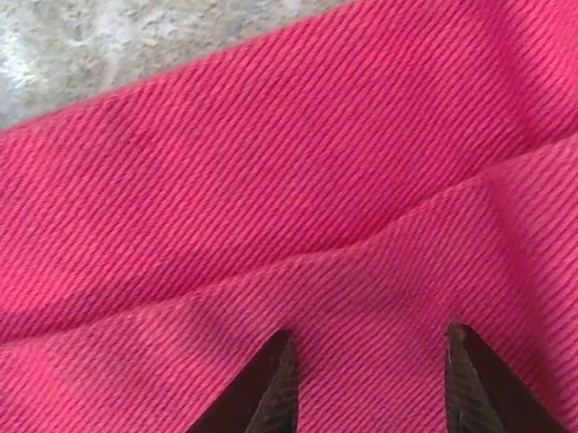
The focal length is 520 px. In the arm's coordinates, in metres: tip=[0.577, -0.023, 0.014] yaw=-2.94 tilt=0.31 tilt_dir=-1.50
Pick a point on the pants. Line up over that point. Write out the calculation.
Pants: pixel (332, 152)
Spot straight below the gripper: (373, 355)
Offset right in the picture ~ -0.008 m
Offset up in the picture ~ 0.037 m
Picture right, in the arm's axes = (cos(yaw), sin(yaw)) = (cos(-2.94), sin(-2.94)) = (-0.980, -0.200)
Picture up, in the arm's axes = (-sin(yaw), cos(yaw)) = (0.200, -0.980)
Move = offset right * picture right + offset up * picture up = -0.008 * (-0.980, -0.200) + 0.037 * (0.200, -0.980) = (0.015, -0.035) m
Goal = tip + move = (0.577, -0.023) + (0.015, -0.035) = (0.592, -0.058) m
Length of the move = sqrt(0.015**2 + (-0.035)**2) = 0.038 m
Already lined up (within 0.02 m)? 0.038 >= 0.02, so no
